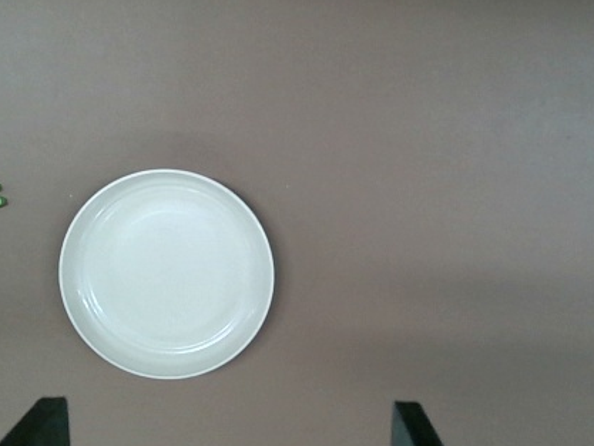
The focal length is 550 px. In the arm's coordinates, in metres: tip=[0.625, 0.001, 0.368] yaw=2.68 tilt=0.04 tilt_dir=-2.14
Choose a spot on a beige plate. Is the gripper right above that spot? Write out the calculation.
Beige plate: at (167, 274)
Where the gripper would land: (254, 247)
Error right in the image: about -0.084 m
Error up in the image: about -0.026 m
Image right, in the arm's axes = (cos(yaw), sin(yaw)) = (cos(2.68), sin(2.68)) = (-0.895, 0.445)
Image up, in the arm's axes = (-sin(yaw), cos(yaw)) = (-0.445, -0.895)
Move = error right * image right + error up * image up = -0.084 * (-0.895, 0.445) + (-0.026) * (-0.445, -0.895) = (0.087, -0.014) m
New position = tip + move = (0.625, 0.001) + (0.087, -0.014) = (0.712, -0.013) m
Distance to move = sqrt(0.087^2 + (-0.014)^2) = 0.088 m
Lined up (within 0.02 m)? 0.088 >= 0.02, so no
